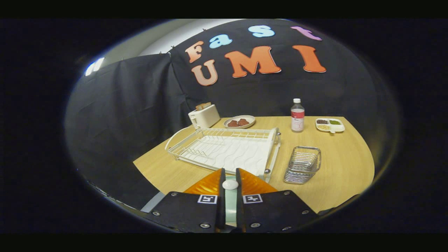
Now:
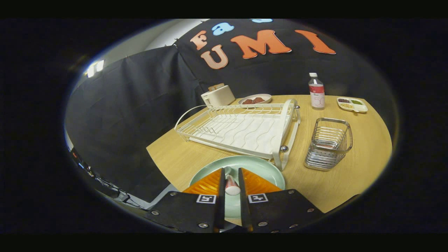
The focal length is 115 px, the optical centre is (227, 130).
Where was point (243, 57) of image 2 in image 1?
[233, 76]
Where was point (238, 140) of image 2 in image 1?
[228, 164]
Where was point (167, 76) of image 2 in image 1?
[155, 88]
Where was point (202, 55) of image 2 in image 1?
[193, 69]
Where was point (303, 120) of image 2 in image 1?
[283, 143]
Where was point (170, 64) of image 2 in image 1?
[160, 74]
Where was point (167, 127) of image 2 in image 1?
[151, 142]
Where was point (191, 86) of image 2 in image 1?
[177, 101]
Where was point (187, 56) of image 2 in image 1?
[178, 68]
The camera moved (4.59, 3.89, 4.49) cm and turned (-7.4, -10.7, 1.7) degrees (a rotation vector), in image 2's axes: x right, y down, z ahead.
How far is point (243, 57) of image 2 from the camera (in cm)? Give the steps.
Same point in image 1: (233, 76)
Lens distortion: too large to triangulate
Depth by eye ≈ 60.9 cm
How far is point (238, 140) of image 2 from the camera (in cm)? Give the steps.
Same point in image 1: (228, 164)
Lens distortion: too large to triangulate
Depth by eye ≈ 37.7 cm
